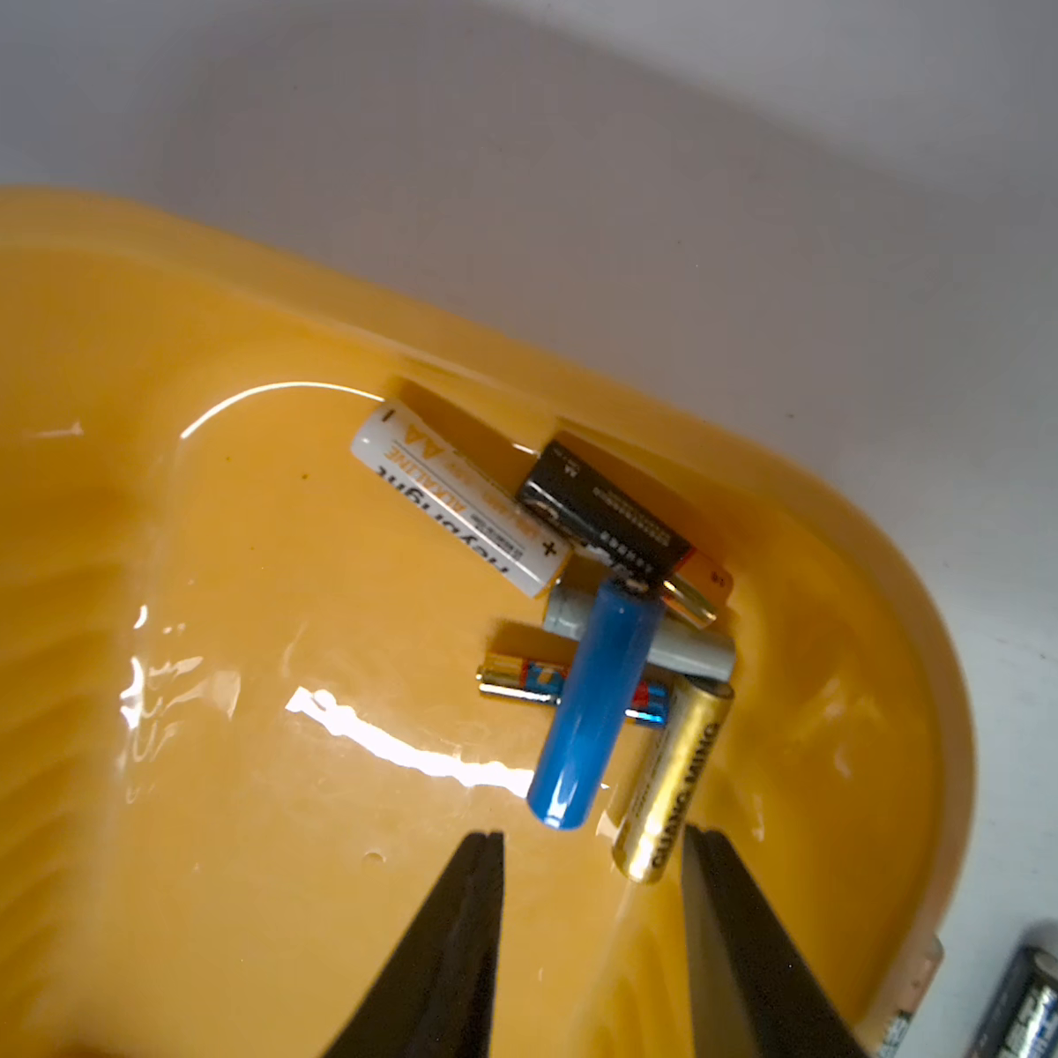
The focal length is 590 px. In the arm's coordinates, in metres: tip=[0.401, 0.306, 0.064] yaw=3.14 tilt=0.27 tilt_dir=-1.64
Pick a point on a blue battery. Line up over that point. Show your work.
Blue battery: pixel (624, 619)
Going straight down, the gripper lands at: (585, 761)
Gap right in the picture ≈ 0.007 m
Gap up in the picture ≈ 0.028 m
Picture right, in the arm's axes = (cos(yaw), sin(yaw)) = (cos(3.14), sin(3.14)) = (-1.000, 0.002)
Picture up, in the arm's axes = (-sin(yaw), cos(yaw)) = (-0.002, -1.000)
Move = gap right × picture right + gap up × picture up = 0.007 × (-1.000, 0.002) + 0.028 × (-0.002, -1.000) = (-0.007, -0.028) m
New position = tip + move = (0.401, 0.306) + (-0.007, -0.028) = (0.394, 0.278) m
Distance to move = √((-0.007)² + (-0.028)²) = 0.029 m
Lined up before the move (within 0.02 m)? 0.029 ≥ 0.02, so no
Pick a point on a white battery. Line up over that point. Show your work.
White battery: pixel (401, 450)
Going straight down, the gripper lands at: (585, 761)
Gap right in the picture ≈ -0.037 m
Gap up in the picture ≈ 0.059 m
Picture right, in the arm's axes = (cos(yaw), sin(yaw)) = (cos(3.14), sin(3.14)) = (-1.000, 0.002)
Picture up, in the arm's axes = (-sin(yaw), cos(yaw)) = (-0.002, -1.000)
Move = gap right × picture right + gap up × picture up = -0.037 × (-1.000, 0.002) + 0.059 × (-0.002, -1.000) = (0.037, -0.059) m
New position = tip + move = (0.401, 0.306) + (0.037, -0.059) = (0.438, 0.247) m
Distance to move = √(0.037² + (-0.059)²) = 0.070 m
Lined up before the move (within 0.02 m)? 0.070 ≥ 0.02, so no
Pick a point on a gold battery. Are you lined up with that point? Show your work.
Gold battery: pixel (701, 703)
Going straight down, the gripper lands at: (585, 761)
Gap right in the picture ≈ 0.025 m
Gap up in the picture ≈ 0.007 m
Picture right, in the arm's axes = (cos(yaw), sin(yaw)) = (cos(3.14), sin(3.14)) = (-1.000, 0.002)
Picture up, in the arm's axes = (-sin(yaw), cos(yaw)) = (-0.002, -1.000)
Move = gap right × picture right + gap up × picture up = 0.025 × (-1.000, 0.002) + 0.007 × (-0.002, -1.000) = (-0.025, -0.007) m
New position = tip + move = (0.401, 0.306) + (-0.025, -0.007) = (0.376, 0.299) m
Distance to move = √((-0.025)² + (-0.007)²) = 0.026 m
Lined up (within 0.02 m)? 0.026 ≥ 0.02, so no
